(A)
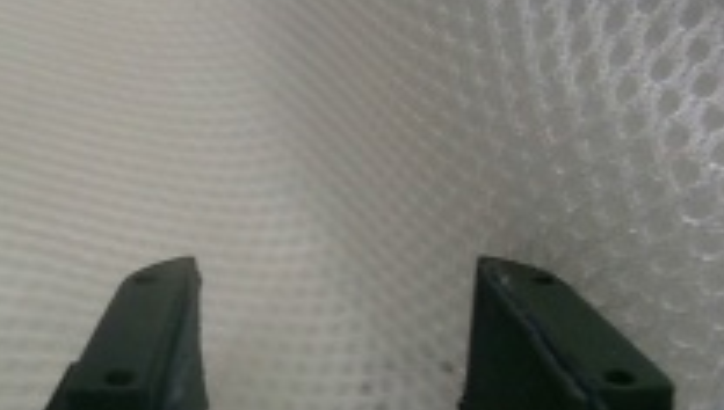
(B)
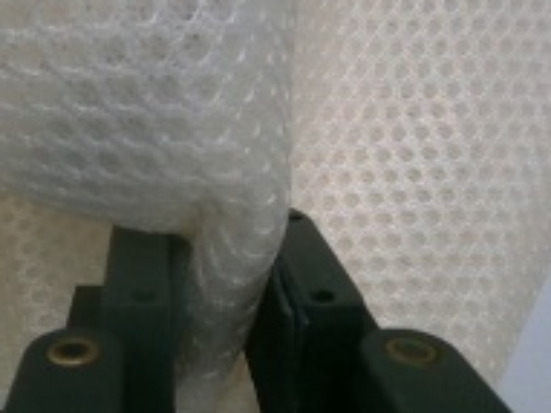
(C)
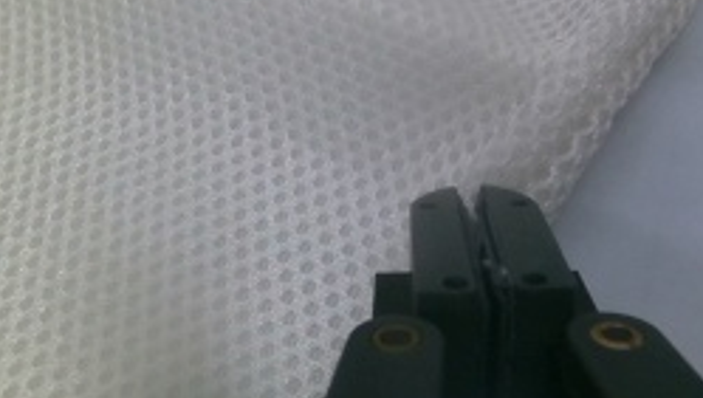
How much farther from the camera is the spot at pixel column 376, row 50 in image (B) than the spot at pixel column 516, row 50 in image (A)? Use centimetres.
2.8 cm
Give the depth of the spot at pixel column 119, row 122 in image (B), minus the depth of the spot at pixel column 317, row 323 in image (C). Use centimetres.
-3.1 cm
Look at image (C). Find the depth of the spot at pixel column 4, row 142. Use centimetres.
about 15.5 cm
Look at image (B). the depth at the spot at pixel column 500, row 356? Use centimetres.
about 13.1 cm
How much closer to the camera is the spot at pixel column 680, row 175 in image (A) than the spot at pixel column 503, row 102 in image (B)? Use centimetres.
4.7 cm
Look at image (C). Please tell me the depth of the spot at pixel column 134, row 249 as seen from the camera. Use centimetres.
about 12.5 cm
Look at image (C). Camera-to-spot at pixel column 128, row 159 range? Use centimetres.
about 14.1 cm
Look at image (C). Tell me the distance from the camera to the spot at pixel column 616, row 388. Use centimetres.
about 5.8 cm
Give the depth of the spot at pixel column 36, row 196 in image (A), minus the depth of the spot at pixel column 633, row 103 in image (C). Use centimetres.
2.6 cm
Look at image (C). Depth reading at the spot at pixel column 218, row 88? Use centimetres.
about 14.6 cm
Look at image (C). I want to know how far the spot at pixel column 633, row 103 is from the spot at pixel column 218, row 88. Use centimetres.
about 9.7 cm
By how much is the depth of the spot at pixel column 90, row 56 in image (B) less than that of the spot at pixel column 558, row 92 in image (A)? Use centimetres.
3.6 cm
